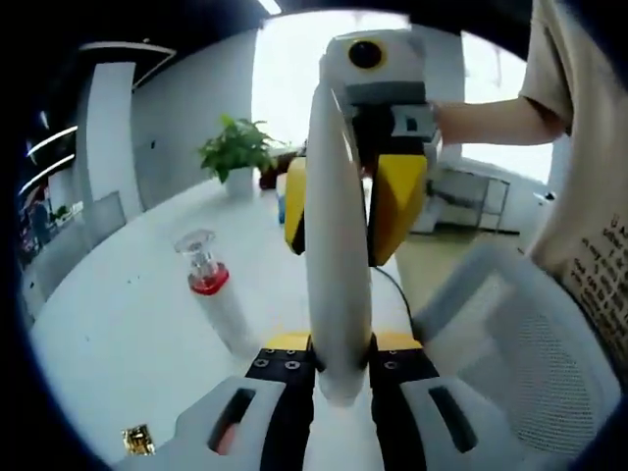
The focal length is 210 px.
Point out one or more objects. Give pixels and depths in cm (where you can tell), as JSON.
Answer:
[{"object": "tall white bottle", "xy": [336, 245], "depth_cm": 6.9}, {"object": "white mesh chair", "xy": [510, 343]}, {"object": "potted plant", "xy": [235, 152], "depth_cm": 70.3}, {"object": "white table", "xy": [118, 334]}]

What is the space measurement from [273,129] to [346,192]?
231.3 cm

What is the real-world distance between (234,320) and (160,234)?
607 millimetres

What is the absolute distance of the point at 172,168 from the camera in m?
2.01

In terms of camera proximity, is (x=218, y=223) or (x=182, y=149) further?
(x=182, y=149)

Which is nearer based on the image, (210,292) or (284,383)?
(284,383)

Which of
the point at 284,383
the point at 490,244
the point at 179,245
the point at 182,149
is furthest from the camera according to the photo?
the point at 182,149

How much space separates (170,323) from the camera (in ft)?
0.81

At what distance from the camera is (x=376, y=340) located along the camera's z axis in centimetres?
9.6

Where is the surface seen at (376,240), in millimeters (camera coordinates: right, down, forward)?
(18, 0, 86)

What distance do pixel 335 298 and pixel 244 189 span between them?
2.876 feet

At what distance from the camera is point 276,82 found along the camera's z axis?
1.67 m

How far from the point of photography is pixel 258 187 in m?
0.95

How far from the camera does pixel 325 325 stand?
0.253 feet

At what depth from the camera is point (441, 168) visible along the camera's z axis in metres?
1.79

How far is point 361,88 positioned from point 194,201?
3.207 feet

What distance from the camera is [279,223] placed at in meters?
0.58

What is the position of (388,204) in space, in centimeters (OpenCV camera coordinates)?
(2.3, -1.6, 8.6)
